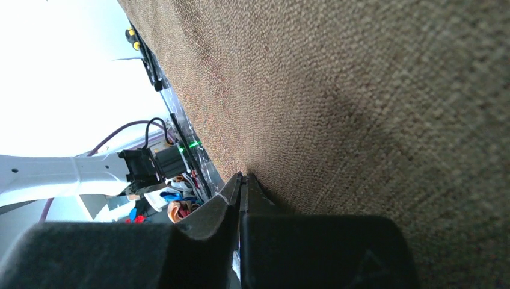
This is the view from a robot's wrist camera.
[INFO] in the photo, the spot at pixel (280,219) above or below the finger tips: below
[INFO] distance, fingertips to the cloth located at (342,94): 10.0 cm
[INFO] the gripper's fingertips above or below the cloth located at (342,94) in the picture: below
